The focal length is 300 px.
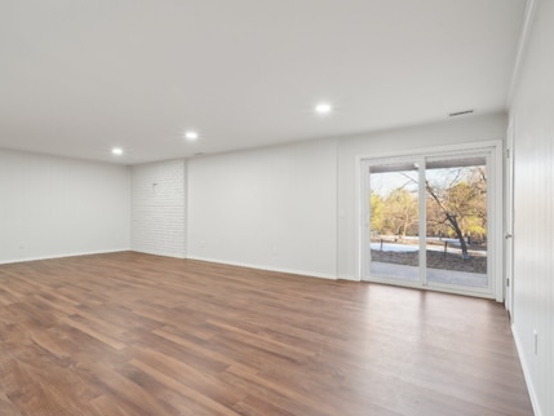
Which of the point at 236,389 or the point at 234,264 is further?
the point at 234,264

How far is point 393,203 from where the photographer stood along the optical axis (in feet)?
16.5

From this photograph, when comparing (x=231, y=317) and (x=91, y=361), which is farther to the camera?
(x=231, y=317)

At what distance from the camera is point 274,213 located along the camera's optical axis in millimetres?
6108

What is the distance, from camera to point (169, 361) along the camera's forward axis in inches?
93.9

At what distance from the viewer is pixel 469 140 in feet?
14.3

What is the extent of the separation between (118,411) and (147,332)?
3.84ft

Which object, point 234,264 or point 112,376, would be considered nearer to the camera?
point 112,376

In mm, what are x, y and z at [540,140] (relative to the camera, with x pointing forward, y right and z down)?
(1804, 1530, -396)

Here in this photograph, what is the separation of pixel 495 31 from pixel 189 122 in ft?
12.0

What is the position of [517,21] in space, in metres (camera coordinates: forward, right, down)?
(2.13, 1.66, -1.30)

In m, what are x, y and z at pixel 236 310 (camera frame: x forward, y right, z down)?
(3.61, -0.49, 1.23)

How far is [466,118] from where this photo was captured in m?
4.35

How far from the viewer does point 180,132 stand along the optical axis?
5072 millimetres

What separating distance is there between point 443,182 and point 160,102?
4.18m

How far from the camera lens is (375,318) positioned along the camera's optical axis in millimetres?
3407

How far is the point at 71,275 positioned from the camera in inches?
209

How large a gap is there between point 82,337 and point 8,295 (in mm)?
2297

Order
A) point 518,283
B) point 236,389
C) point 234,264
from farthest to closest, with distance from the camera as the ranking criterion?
point 234,264 → point 518,283 → point 236,389

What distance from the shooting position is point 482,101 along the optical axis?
3719mm

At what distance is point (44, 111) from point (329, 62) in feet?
12.5

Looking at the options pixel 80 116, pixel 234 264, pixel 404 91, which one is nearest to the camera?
pixel 404 91

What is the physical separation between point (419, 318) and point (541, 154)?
226 cm
